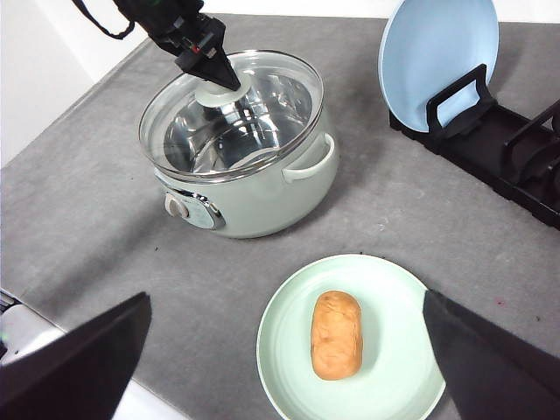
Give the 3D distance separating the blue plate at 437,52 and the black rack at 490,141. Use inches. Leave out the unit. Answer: 5.5
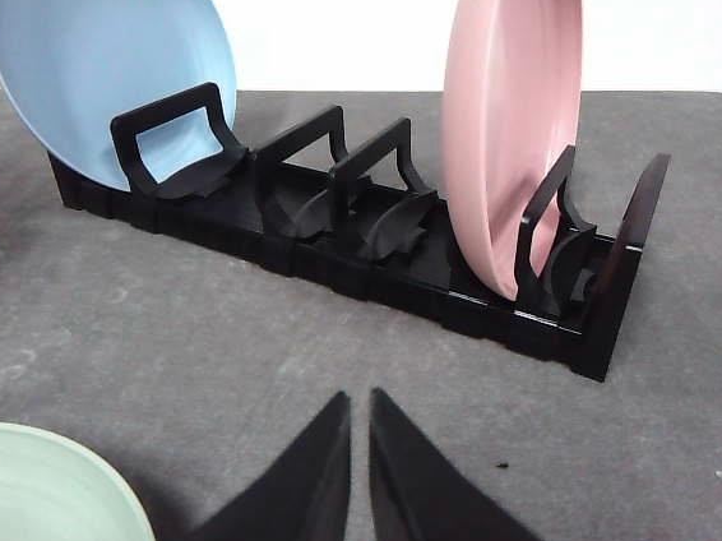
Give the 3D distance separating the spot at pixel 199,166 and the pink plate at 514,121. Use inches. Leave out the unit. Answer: 9.5
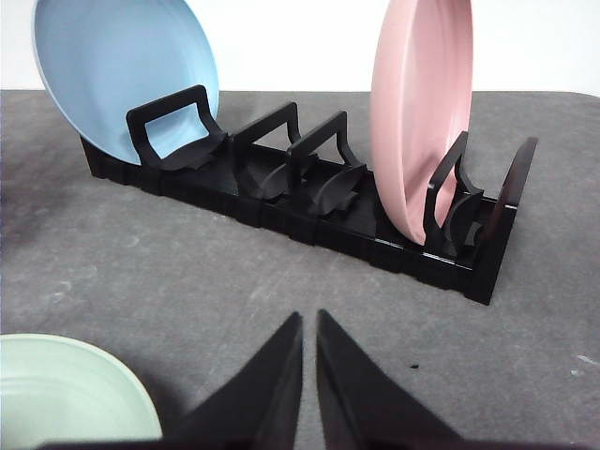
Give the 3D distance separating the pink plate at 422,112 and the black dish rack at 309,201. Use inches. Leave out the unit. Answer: 4.6
